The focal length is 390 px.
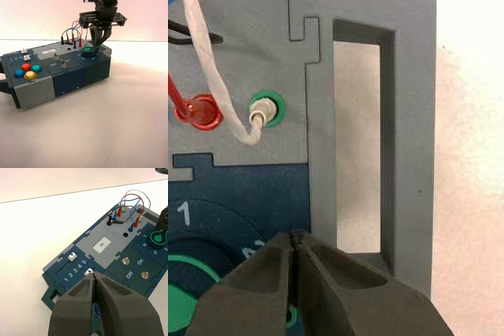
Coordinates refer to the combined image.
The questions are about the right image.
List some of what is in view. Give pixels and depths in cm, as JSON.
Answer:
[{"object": "teal-green knob", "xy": [171, 306], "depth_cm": 13.1}]

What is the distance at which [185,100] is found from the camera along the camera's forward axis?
139 millimetres

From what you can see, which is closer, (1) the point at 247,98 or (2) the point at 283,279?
(2) the point at 283,279

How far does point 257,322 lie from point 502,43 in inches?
8.75

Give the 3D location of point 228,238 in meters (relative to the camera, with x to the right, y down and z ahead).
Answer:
(-0.043, 0.029, 0.151)

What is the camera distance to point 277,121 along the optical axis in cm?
14.5

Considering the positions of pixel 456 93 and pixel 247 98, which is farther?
pixel 456 93

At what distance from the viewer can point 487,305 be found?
260 millimetres

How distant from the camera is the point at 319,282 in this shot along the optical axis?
0.319 feet

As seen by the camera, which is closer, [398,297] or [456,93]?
[398,297]

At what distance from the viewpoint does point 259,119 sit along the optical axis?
0.448ft

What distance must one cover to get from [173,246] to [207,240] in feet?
0.047

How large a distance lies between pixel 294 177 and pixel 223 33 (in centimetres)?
6.1

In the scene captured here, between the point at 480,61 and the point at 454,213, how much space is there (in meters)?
0.090

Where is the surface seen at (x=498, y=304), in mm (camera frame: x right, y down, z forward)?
(100, 86, 260)

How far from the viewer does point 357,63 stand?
232 millimetres

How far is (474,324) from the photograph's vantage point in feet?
0.856

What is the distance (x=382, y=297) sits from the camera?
0.282 ft
